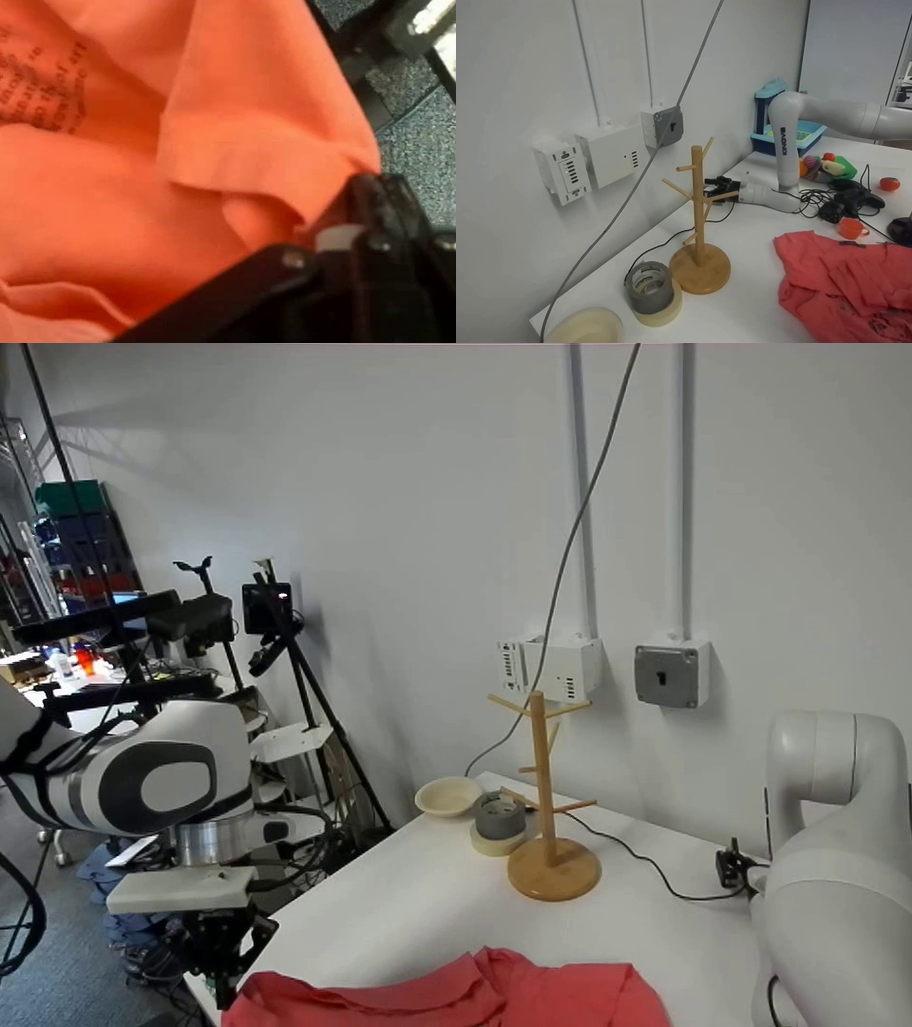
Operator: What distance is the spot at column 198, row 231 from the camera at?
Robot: Around 21.0 centimeters.
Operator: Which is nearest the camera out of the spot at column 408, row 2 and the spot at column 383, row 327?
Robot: The spot at column 383, row 327.
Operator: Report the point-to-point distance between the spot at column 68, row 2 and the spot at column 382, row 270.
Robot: Around 14.6 centimeters.
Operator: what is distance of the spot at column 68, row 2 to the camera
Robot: Around 21.1 centimeters.
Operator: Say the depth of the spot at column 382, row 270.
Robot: Around 11.8 centimeters.
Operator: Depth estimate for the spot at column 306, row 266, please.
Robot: Around 11.9 centimeters.
